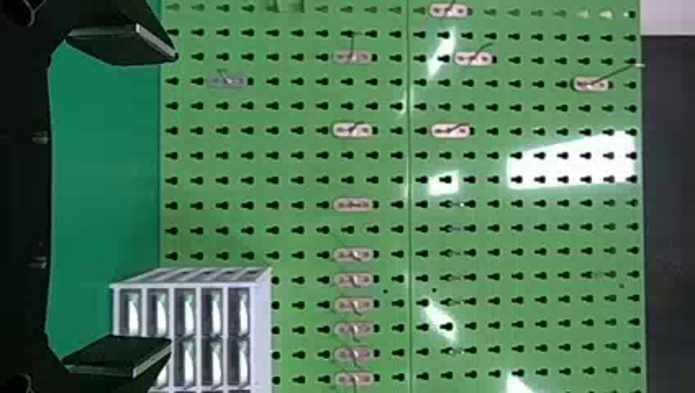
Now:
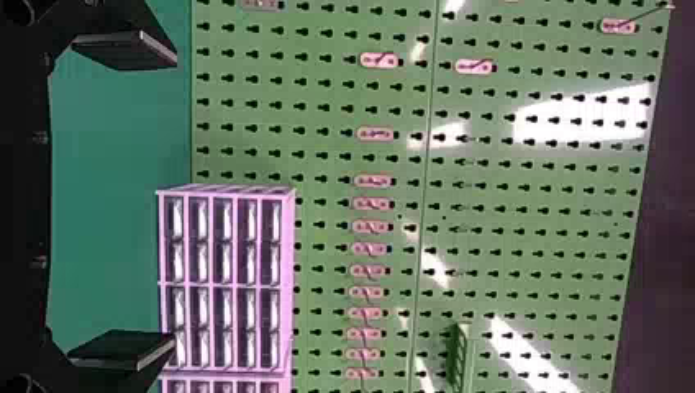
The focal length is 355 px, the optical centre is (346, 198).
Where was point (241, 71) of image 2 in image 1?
[211, 147]
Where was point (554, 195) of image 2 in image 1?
[551, 258]
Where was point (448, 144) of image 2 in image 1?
[431, 211]
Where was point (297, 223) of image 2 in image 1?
[274, 305]
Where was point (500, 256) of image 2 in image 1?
[500, 329]
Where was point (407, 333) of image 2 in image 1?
out of view
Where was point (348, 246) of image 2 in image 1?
[331, 328]
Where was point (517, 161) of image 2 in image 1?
[506, 224]
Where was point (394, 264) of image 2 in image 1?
[383, 345]
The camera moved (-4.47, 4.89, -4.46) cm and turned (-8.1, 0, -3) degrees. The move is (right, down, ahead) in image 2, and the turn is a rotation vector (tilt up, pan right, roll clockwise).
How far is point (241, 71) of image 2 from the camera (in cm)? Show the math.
Match in image 1: (211, 147)
Lens distortion: small
With the camera's turn undone = (211, 147) rotated by (8.1, 0, 3) degrees = (211, 87)
Disparity in x = 211 - 241 = -30 px
Pixels from centre = 211 - 346 = -135 px
Depth = (focal length × move right - pixels from centre × move ahead) / disparity = (355 × (-4.47) - (-135) × (-4.46)) / (-30) = (-1586.85 - 602.1) / (-30) = -2188.95 / (-30) = 73.0 cm
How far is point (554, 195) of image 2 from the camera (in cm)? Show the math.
Match in image 1: (551, 258)
Lens distortion: small
With the camera's turn undone = (551, 258) rotated by (8.1, 0, 3) degrees = (546, 218)
Disparity in y = 218 - 195 = 23 px
Pixels from centre = 218 - 198 = 20 px
Depth = (focal length × move down - pixels from centre × move ahead) / disparity = (355 × 4.89 - 20 × (-4.46)) / 23 = (1735.95 - (-89.2)) / 23 = 1825.15 / 23 = 79.4 cm
